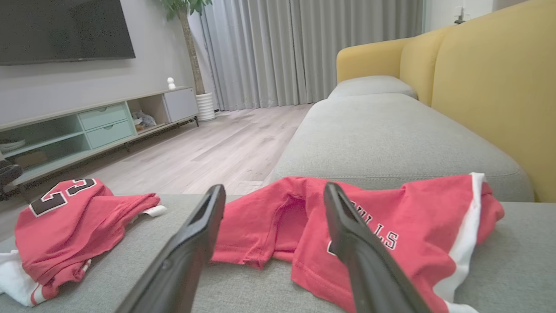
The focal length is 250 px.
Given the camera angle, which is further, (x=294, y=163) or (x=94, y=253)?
(x=294, y=163)

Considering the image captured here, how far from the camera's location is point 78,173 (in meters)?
1.891

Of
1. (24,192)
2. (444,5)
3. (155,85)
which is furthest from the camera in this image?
(155,85)

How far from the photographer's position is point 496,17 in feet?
2.496

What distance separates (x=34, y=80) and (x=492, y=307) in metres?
2.605

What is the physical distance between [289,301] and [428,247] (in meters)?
0.124

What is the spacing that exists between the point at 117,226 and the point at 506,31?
986 millimetres

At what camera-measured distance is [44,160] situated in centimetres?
171.9

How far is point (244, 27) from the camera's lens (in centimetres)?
358.6

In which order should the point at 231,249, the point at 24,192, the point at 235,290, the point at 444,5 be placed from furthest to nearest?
the point at 444,5 → the point at 24,192 → the point at 231,249 → the point at 235,290

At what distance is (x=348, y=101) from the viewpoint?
1.241 m

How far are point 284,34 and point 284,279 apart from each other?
369.8cm

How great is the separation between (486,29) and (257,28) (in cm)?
323.7

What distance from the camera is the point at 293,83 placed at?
3.652 meters

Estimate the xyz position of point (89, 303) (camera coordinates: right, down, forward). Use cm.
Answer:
(-19.2, 15.0, 22.9)

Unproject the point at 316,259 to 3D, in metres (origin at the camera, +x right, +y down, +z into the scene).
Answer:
(0.035, 0.093, 0.215)

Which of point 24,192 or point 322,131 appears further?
point 24,192

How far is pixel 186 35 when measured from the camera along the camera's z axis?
3.133 metres

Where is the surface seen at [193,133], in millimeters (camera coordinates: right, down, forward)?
(-951, -259, 2759)

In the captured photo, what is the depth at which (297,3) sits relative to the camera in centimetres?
329.3

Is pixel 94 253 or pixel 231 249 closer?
pixel 231 249

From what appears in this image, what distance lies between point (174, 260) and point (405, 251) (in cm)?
19.2

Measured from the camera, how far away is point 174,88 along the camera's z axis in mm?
2752
